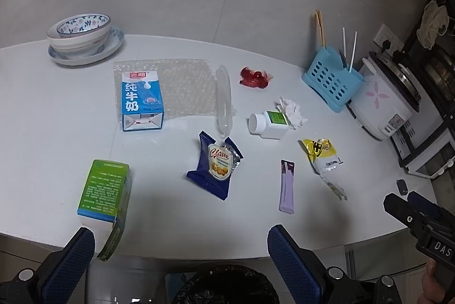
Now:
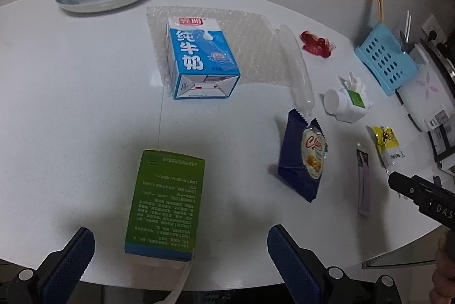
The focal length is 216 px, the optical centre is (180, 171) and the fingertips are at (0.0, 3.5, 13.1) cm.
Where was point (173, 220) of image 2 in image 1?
[105, 197]
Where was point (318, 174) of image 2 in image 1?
[224, 176]
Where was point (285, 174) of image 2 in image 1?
[193, 177]
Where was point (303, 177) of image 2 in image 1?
[211, 180]
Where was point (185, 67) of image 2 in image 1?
[126, 109]
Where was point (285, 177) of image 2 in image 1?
[194, 179]
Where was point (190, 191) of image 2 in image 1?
[117, 182]
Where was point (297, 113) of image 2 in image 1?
[205, 134]
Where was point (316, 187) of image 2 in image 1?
[226, 187]
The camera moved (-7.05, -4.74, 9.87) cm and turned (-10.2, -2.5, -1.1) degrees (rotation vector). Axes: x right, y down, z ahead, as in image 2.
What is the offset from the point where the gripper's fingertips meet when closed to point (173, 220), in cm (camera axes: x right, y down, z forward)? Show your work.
Same point in image 1: (105, 197)
Lens distortion: small
With the camera's turn undone = (105, 197) rotated by (10.2, 2.5, 1.1) degrees = (116, 157)
Parallax in y = 157 - 220 = -63 px
Pixels from centre = 157 - 171 = -14 px
Depth = (focal length * move down - pixels from centre * move ahead) / parallax = (216 * (-4.74) - (-14) * 9.87) / (-63) = (-1023.84 - (-138.18)) / (-63) = -885.66 / (-63) = 14.1 cm
Right of the camera = (x - centre x) * depth / focal length = (173 - 180) * 14.1 / 216 = -0.5 cm
Down from the camera = (y - centre y) * depth / focal length = (220 - 171) * 14.1 / 216 = 3.2 cm
Offset = (right, down, depth) - fingertips = (-0.5, 3.2, 14.1) - (0.0, 3.5, 13.1) = (-0.5, -0.3, 1.0) cm
Would closing now pinch that exact spot? maybe
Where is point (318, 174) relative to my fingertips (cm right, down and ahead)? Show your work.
Same point in image 1: (224, 176)
Lens distortion: too large to triangulate
Depth by eye ~ 19.2 cm
Right of the camera ~ 14.5 cm
Down from the camera ~ 0.2 cm
Offset = (right, down, depth) - fingertips = (14.5, 0.2, 19.2) - (0.0, 3.5, 13.1) = (14.5, -3.3, 6.1) cm
Would closing now pinch that exact spot? no
